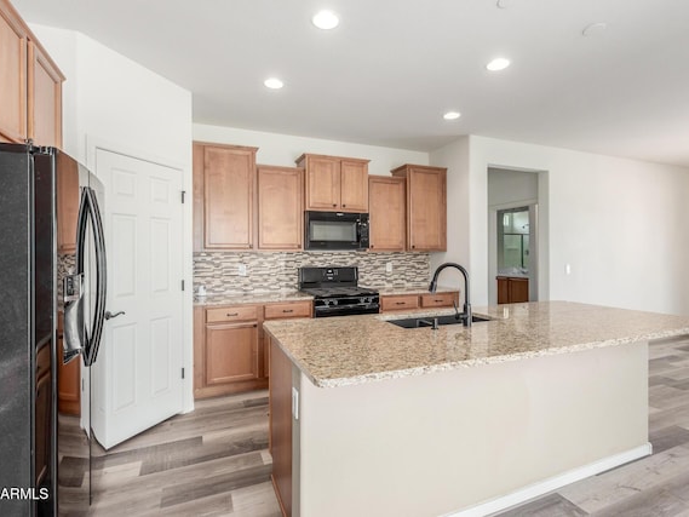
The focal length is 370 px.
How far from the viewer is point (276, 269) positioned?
4.24 meters

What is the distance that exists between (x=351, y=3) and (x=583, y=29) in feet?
4.63

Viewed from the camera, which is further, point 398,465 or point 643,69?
point 643,69

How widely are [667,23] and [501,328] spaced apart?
2058 mm

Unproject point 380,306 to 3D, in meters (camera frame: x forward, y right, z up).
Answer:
(4.03, 0.40, -0.53)

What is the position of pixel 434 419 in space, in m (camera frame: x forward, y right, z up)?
(1.71, 0.42, -0.75)

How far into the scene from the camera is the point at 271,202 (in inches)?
153

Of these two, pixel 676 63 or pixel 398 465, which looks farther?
pixel 676 63

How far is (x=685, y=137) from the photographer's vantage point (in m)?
4.26

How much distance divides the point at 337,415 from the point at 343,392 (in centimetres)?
10

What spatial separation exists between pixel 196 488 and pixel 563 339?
82.1 inches

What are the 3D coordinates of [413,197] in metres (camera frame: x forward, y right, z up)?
(4.48, 0.84, 0.73)

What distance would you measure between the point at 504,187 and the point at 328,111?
3.35m

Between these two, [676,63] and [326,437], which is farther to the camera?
[676,63]

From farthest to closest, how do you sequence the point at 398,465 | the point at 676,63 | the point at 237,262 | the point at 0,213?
1. the point at 237,262
2. the point at 676,63
3. the point at 398,465
4. the point at 0,213

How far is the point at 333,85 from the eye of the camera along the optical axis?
9.89 feet

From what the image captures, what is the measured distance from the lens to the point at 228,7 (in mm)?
2074

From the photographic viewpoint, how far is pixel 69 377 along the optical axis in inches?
61.8

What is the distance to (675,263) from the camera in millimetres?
5767

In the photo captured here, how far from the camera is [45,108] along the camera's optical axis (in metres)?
1.94

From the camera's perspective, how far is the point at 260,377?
11.6ft

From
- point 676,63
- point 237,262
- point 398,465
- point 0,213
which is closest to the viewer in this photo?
point 0,213

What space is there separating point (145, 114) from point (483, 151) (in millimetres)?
3461
